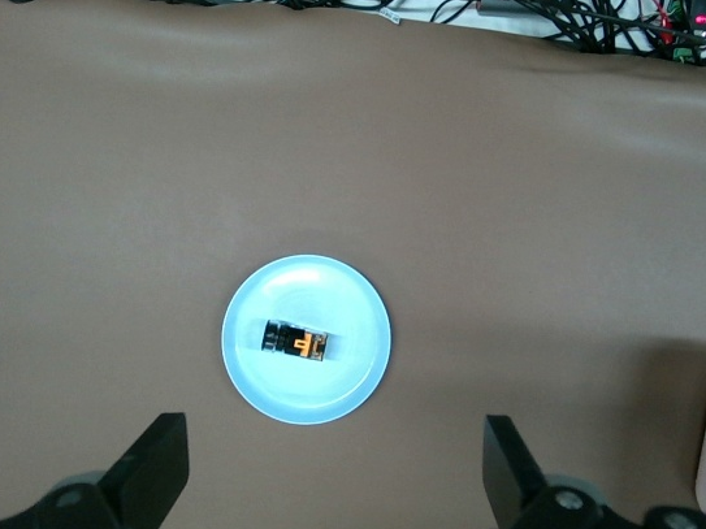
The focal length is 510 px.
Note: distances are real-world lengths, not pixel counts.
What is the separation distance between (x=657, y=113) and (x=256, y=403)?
571 millimetres

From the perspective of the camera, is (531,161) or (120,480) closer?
(120,480)

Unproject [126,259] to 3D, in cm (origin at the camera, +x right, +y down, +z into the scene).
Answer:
(-25.9, -0.6, 58.3)

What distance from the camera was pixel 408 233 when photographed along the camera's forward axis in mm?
578

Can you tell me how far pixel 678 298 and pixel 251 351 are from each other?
19.41 inches

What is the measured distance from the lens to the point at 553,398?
0.568 meters

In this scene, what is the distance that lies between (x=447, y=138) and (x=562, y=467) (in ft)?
1.302

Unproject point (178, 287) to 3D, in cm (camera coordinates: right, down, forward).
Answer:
(-19.8, 2.6, 58.1)

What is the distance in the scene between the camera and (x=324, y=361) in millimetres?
569

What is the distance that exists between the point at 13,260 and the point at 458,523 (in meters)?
0.587

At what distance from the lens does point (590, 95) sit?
0.581m

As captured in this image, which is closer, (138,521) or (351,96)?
(138,521)

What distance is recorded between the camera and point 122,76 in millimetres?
592

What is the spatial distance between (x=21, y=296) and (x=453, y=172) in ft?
1.693

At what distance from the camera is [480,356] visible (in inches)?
22.49

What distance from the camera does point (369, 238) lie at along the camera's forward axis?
1.900ft

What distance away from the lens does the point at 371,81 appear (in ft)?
1.925

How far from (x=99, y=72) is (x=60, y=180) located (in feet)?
0.443

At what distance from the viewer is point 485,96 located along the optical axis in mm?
583

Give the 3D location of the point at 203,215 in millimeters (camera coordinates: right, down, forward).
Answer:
(-172, -57, 584)

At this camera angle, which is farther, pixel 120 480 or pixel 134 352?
pixel 134 352
